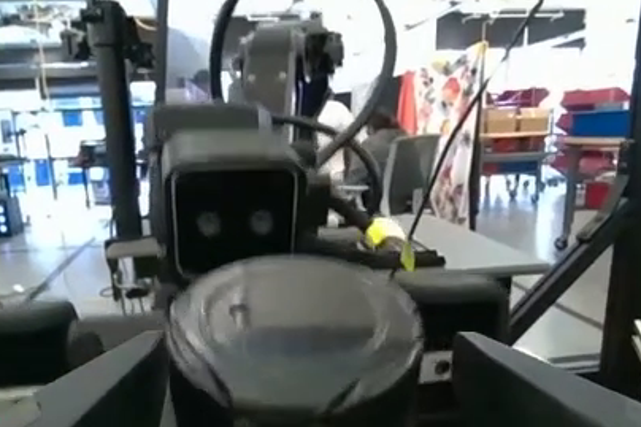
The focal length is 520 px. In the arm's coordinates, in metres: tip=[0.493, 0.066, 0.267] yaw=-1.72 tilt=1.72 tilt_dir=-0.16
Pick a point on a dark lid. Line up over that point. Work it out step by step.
Dark lid: pixel (291, 351)
Spot straight below the gripper: (310, 363)
Gap right in the image: about -0.004 m
Gap up in the image: about -0.020 m (as if seen from straight overhead; perspective puts the point's pixel above the landing spot)
Image right, in the arm's axes = (cos(yaw), sin(yaw)) = (cos(-1.72), sin(-1.72)) = (-0.149, -0.989)
Image up, in the arm's axes = (-sin(yaw), cos(yaw)) = (0.989, -0.149)
Move = gap right * image right + gap up * image up = -0.004 * (-0.149, -0.989) + (-0.020) * (0.989, -0.149) = (-0.019, 0.007) m
Target = tip + move = (0.493, 0.066) + (-0.019, 0.007) = (0.474, 0.073) m
Length of the move = sqrt((-0.019)^2 + 0.007^2) = 0.02025 m
Already lined up (within 0.02 m)? 0.02025 >= 0.02, so no
